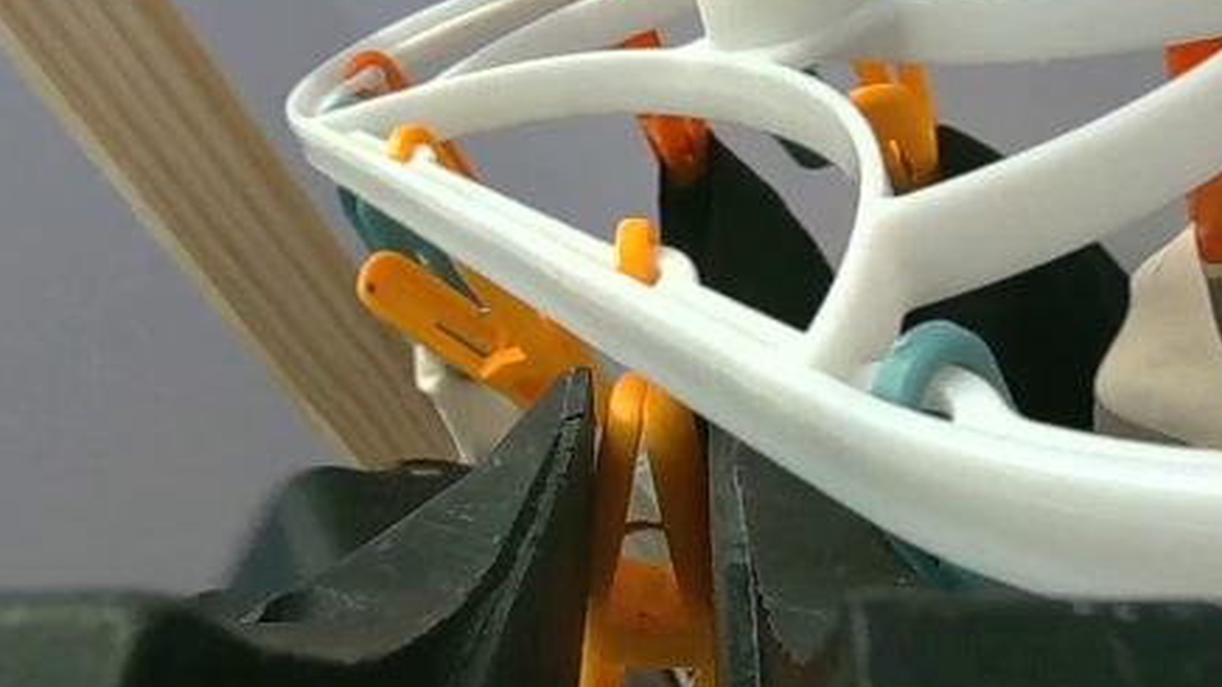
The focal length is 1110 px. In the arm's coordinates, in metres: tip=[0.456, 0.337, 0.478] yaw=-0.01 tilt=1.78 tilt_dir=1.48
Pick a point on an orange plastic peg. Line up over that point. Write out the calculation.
Orange plastic peg: at (626, 640)
Spot straight below the gripper: (652, 406)
Error right in the picture: about -0.007 m
Error up in the picture: about -0.027 m
Picture right, in the arm's axes = (cos(yaw), sin(yaw)) = (cos(-0.01), sin(-0.01)) = (1.000, -0.010)
Picture up, in the arm's axes = (-sin(yaw), cos(yaw)) = (0.010, 1.000)
Move = error right * picture right + error up * picture up = -0.007 * (1.000, -0.010) + (-0.027) * (0.010, 1.000) = (-0.007, -0.027) m
New position = tip + move = (0.456, 0.337) + (-0.007, -0.027) = (0.449, 0.310) m
Distance to move = sqrt((-0.007)^2 + (-0.027)^2) = 0.028 m
Lined up before the move (within 0.02 m)? 0.028 >= 0.02, so no
